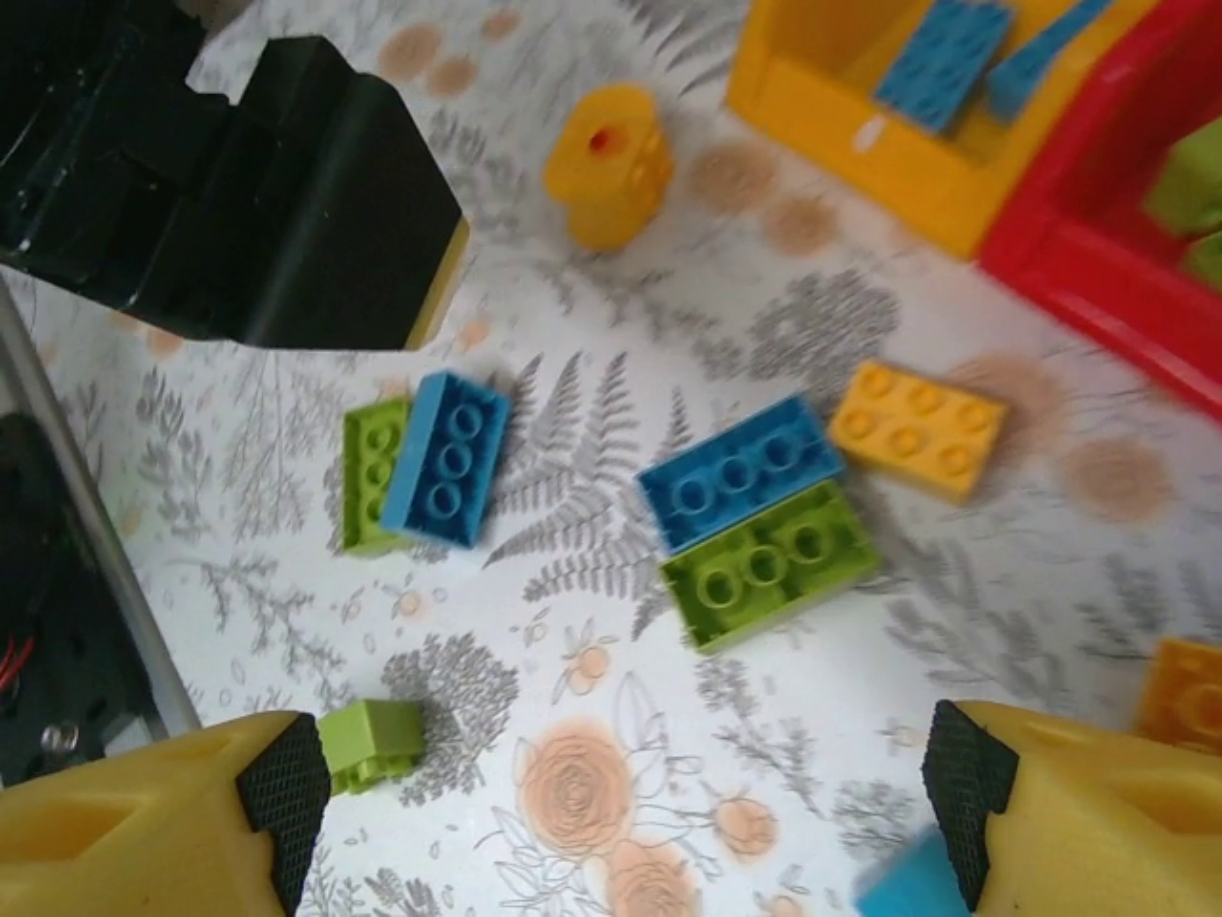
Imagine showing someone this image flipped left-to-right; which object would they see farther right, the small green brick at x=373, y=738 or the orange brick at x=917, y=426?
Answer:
the small green brick
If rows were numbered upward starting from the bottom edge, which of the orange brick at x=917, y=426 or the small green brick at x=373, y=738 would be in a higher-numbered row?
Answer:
the orange brick
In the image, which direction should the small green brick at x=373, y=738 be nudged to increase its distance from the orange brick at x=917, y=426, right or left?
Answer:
left
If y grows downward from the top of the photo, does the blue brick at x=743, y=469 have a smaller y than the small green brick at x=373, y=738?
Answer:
yes
